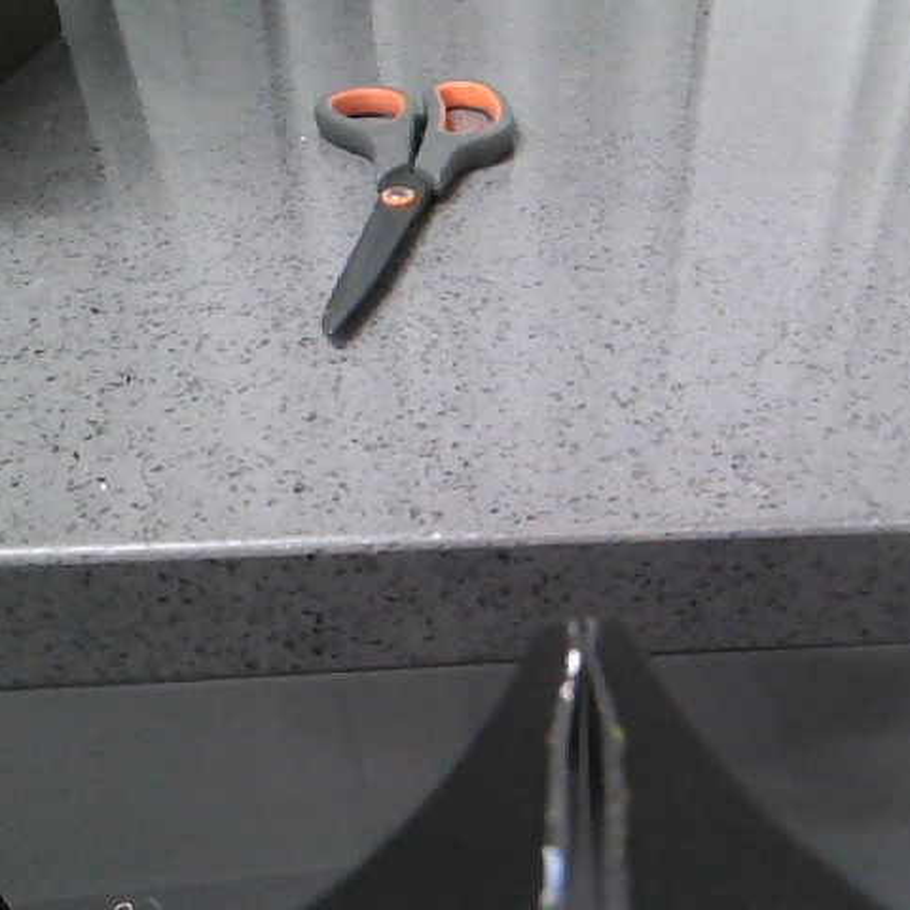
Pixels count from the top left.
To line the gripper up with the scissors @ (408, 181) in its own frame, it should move 5.7 cm to the left and 4.0 cm up.
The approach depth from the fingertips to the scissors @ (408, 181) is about 23.3 cm.
